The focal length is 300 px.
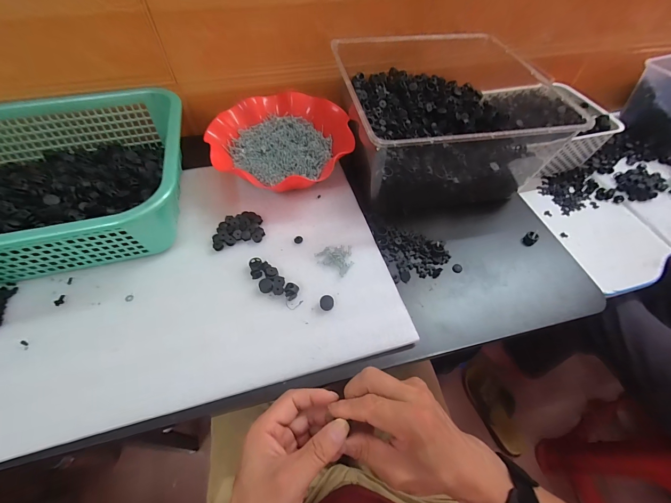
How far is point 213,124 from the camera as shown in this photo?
0.488 meters

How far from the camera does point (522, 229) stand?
0.483m

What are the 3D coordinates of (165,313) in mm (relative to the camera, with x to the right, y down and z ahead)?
(-204, 74, 360)

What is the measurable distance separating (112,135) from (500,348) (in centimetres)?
127.2

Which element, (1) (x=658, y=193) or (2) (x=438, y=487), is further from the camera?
(1) (x=658, y=193)

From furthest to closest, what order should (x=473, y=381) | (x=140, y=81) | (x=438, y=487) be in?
(x=473, y=381) > (x=140, y=81) > (x=438, y=487)

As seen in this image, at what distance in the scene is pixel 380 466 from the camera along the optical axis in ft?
0.823

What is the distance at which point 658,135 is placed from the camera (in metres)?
0.801

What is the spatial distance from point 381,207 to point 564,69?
74.3cm

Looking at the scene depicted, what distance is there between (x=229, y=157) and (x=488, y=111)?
464 millimetres

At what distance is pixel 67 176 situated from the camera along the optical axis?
1.441ft

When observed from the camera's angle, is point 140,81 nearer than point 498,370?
Yes

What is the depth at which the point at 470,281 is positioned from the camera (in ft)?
1.346

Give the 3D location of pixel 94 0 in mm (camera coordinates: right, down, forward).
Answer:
(-333, -347, 414)

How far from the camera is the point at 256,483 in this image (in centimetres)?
23.4

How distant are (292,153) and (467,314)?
36.5 cm

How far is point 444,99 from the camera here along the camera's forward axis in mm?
558

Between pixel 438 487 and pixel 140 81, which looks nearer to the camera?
pixel 438 487

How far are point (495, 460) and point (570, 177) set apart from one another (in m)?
0.707

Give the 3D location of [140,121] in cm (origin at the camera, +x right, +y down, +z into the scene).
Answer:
(-32.8, -21.9, 50.3)

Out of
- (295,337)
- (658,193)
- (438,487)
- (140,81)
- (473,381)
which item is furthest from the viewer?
(473,381)

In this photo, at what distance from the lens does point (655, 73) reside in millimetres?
759

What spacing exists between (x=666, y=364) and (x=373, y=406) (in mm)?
728
